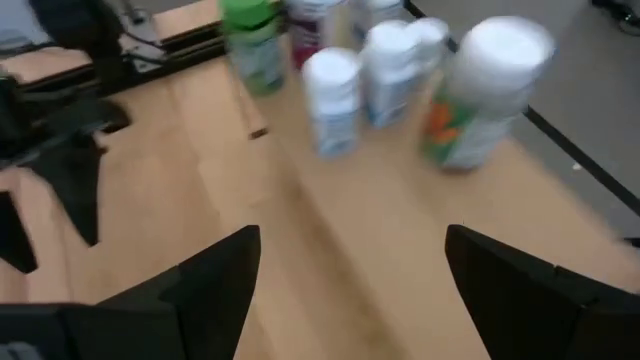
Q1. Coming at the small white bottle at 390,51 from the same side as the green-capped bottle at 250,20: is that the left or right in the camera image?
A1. Left

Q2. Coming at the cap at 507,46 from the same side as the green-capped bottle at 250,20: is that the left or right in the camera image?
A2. Left

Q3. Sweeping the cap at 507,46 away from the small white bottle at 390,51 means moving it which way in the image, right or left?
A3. Right

